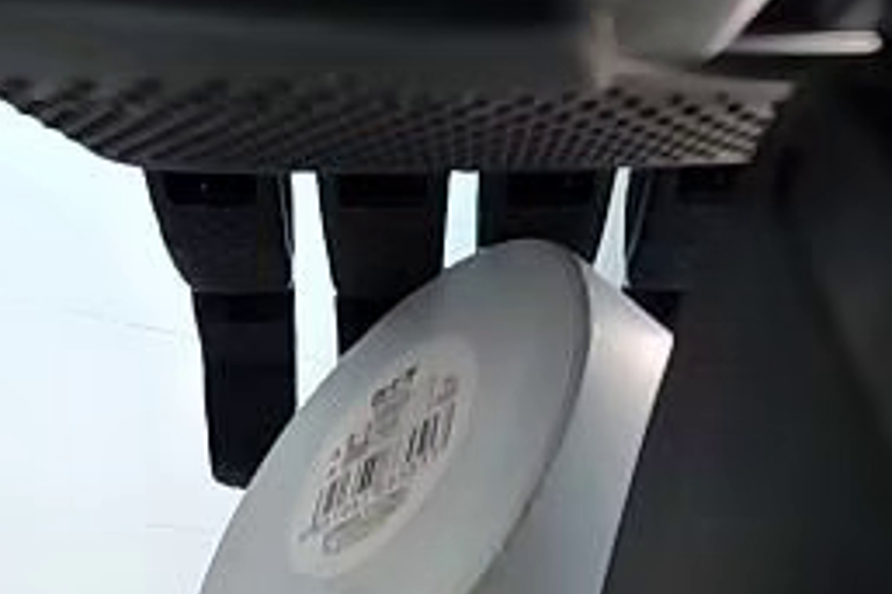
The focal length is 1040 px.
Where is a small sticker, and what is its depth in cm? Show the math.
Position in the image: (386, 456)
Endpoints: (297, 568), (470, 356)
Size in pixels = √((470 - 297)² + (568 - 356)²) = 274 px
Real size ≈ 2.8 cm
Depth = focal length × real size / size in pixels = 1040 × 2.8 / 274 = 10.6 cm
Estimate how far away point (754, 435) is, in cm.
5.2
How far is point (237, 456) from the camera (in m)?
0.163
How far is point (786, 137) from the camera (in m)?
0.054
